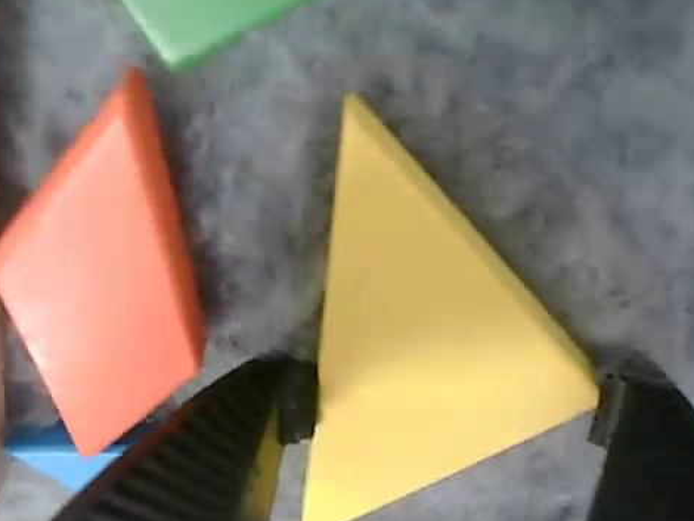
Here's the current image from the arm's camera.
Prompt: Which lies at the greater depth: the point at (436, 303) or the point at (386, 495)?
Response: point at (386, 495)

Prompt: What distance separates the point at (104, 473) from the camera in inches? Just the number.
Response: 3.6

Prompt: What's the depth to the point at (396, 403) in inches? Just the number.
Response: 4.5

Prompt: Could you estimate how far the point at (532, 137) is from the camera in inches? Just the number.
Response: 3.6

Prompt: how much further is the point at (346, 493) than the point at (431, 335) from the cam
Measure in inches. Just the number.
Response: 1.0

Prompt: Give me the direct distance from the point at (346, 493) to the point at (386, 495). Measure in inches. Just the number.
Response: 0.3

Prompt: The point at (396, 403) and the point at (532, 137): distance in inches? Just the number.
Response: 2.0

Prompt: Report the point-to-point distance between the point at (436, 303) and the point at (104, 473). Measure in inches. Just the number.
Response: 2.0

